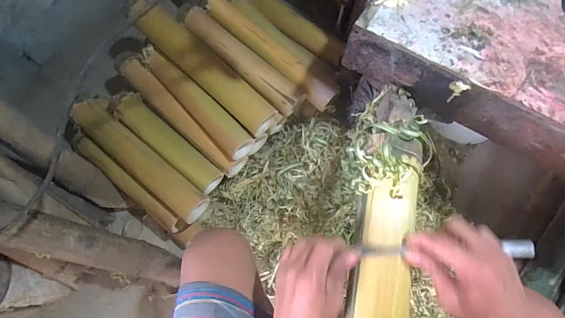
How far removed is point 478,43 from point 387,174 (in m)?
0.26

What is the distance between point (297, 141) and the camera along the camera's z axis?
32.80 inches

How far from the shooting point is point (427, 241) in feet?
1.16

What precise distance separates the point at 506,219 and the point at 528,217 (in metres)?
0.05

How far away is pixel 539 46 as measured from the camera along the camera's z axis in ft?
1.56

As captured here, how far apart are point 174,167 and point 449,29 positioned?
2.053ft

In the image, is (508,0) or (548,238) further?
(548,238)

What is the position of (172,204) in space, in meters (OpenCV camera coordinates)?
(-0.253, 0.106, 0.739)

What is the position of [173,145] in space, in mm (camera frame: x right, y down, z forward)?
(-271, -33, 798)

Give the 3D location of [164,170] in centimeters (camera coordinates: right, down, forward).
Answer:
(-27.9, 2.6, 76.4)

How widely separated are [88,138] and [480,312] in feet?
2.86

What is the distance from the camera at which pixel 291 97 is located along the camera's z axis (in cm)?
75.2

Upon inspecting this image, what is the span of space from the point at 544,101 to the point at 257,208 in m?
0.60

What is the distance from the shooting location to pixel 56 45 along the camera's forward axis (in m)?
0.95

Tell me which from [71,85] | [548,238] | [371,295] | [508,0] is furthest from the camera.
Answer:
[71,85]

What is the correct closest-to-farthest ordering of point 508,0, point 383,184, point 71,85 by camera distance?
point 383,184
point 508,0
point 71,85

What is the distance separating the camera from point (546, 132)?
1.534ft

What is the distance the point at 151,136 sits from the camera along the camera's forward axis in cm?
79.5

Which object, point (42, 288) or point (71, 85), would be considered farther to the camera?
point (71, 85)

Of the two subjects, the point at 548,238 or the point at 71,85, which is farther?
the point at 71,85

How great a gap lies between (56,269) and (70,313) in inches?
5.69

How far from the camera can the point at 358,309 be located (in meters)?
0.37

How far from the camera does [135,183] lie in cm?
79.4
